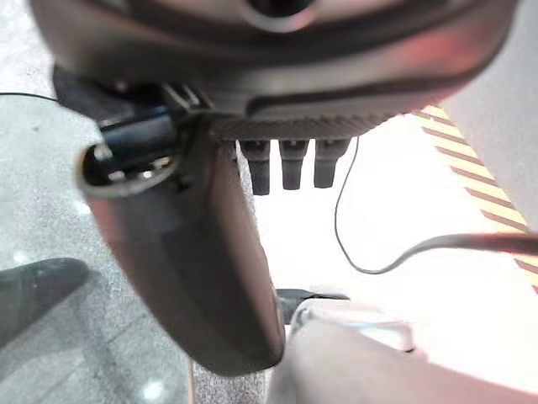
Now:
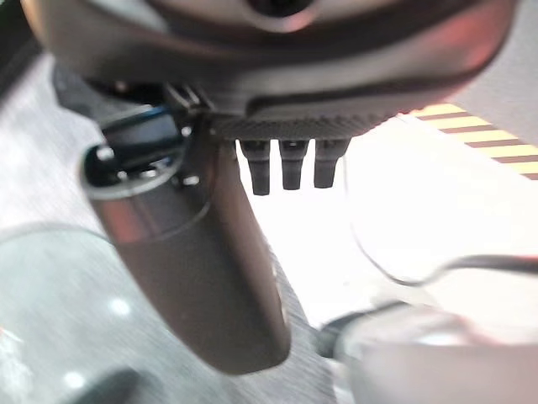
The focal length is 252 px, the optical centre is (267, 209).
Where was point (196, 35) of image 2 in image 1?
on the gripper
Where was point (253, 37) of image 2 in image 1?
on the gripper
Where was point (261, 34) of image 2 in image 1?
on the gripper
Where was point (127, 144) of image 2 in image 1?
on the gripper
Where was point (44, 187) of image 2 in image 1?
hidden
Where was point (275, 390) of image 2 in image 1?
hidden
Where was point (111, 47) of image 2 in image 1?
on the gripper
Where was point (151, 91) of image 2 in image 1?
on the gripper
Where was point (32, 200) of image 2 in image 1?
[41, 88]
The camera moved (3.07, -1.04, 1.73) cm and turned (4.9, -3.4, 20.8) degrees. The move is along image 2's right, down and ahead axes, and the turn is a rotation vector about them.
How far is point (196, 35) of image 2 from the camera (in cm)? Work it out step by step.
Match in image 1: it moves with the camera, so can't triangulate
Depth ≈ 4.0 cm
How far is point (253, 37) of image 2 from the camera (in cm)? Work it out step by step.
Match in image 1: it moves with the camera, so can't triangulate
Depth ≈ 4.0 cm
